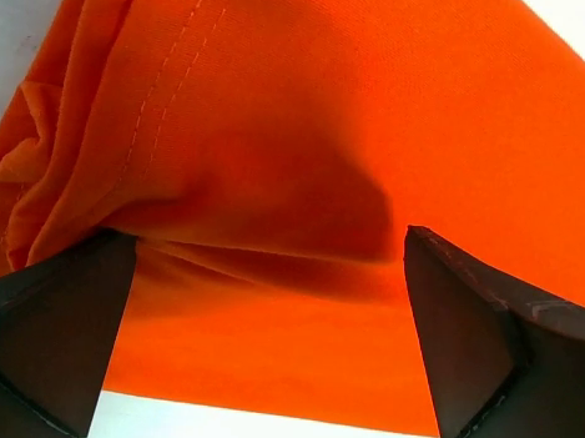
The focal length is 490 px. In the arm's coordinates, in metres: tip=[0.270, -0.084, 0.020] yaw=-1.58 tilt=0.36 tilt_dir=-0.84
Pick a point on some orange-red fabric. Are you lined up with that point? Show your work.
Orange-red fabric: pixel (283, 75)
Spot straight below the gripper: (266, 235)
Gap right in the picture: about 0.007 m
Gap up in the picture: about 0.050 m
Picture right, in the arm's axes = (cos(yaw), sin(yaw)) = (cos(-1.58), sin(-1.58)) = (-0.009, -1.000)
Picture up, in the arm's axes = (-sin(yaw), cos(yaw)) = (1.000, -0.009)
Move = gap right * picture right + gap up * picture up = 0.007 * (-0.009, -1.000) + 0.050 * (1.000, -0.009) = (0.050, -0.007) m
New position = tip + move = (0.270, -0.084) + (0.050, -0.007) = (0.320, -0.091) m
Length of the move = sqrt(0.050^2 + (-0.007)^2) = 0.050 m
Lined up (within 0.02 m)? 0.050 >= 0.02, so no
